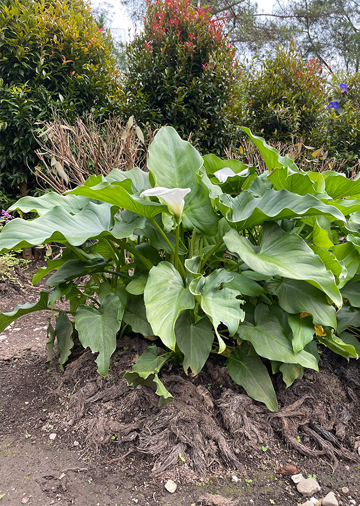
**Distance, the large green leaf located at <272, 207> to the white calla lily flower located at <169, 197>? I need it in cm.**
29.6 centimeters.

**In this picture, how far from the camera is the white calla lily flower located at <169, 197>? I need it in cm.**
116.1 centimeters.

